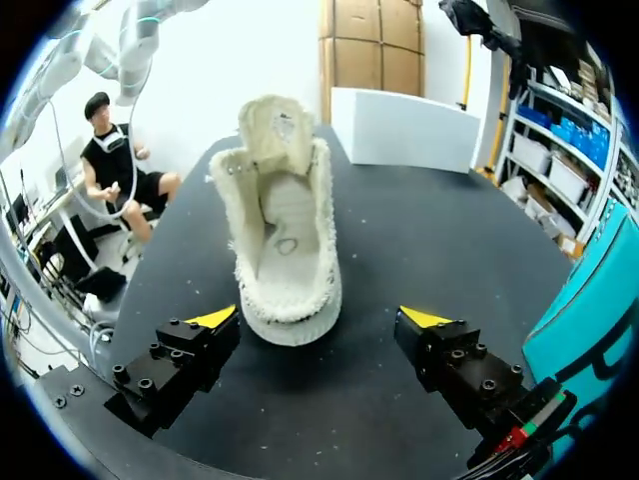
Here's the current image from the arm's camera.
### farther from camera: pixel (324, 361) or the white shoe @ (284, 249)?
white shoe @ (284, 249)

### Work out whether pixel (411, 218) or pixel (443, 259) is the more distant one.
pixel (411, 218)

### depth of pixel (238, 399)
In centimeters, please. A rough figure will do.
10

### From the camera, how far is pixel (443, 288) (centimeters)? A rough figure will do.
17

